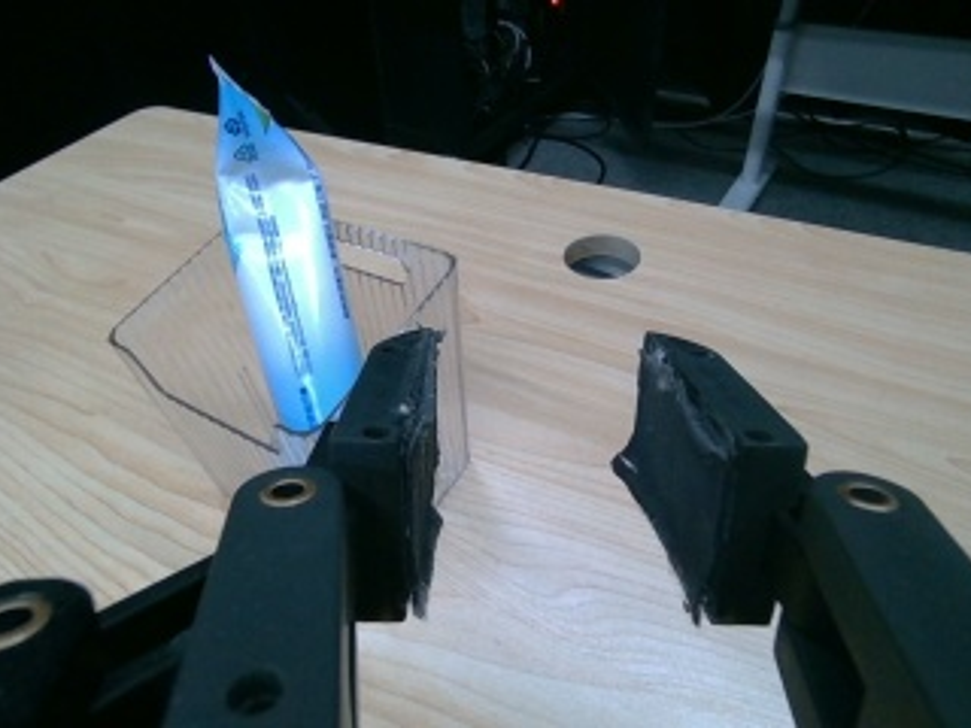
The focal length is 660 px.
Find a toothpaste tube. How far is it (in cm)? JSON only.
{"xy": [274, 204], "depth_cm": 26.1}
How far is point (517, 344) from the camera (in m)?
0.380
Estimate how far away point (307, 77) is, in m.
1.562
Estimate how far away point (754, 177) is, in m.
1.565
